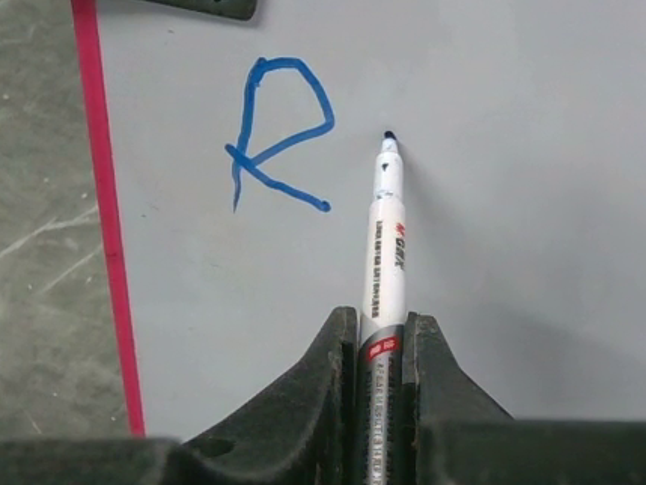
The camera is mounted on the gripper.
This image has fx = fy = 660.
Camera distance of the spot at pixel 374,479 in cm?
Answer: 10.6
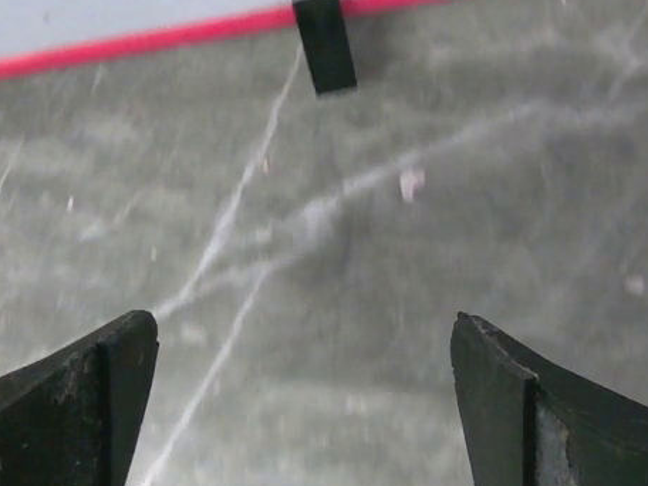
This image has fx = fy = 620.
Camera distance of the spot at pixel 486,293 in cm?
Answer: 19.4
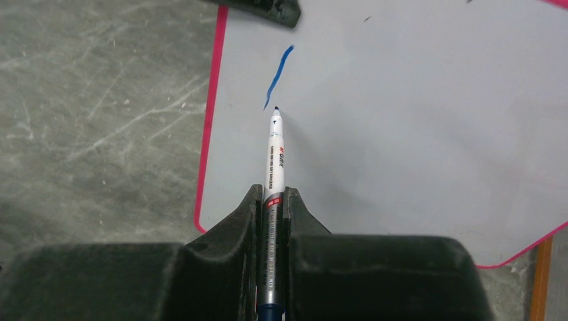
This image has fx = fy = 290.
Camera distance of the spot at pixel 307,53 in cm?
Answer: 19.5
